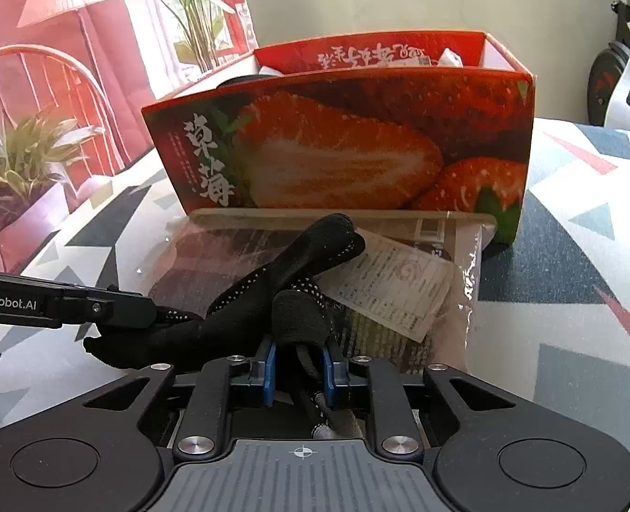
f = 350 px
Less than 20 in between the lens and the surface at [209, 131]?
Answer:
Yes.
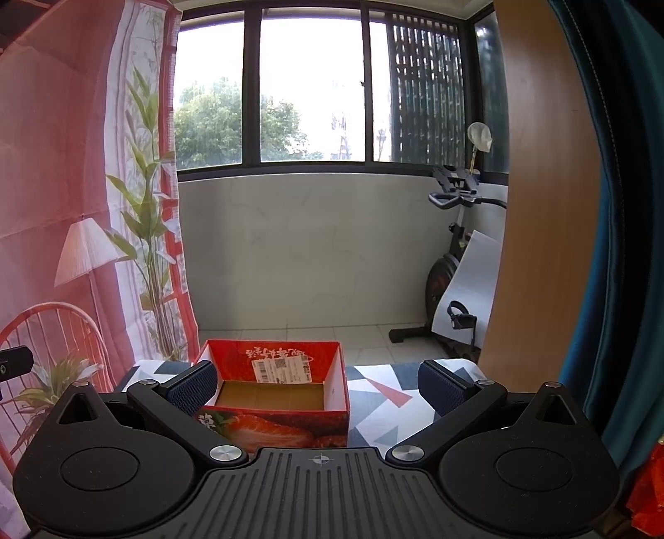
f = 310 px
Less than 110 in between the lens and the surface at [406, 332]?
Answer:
Yes.
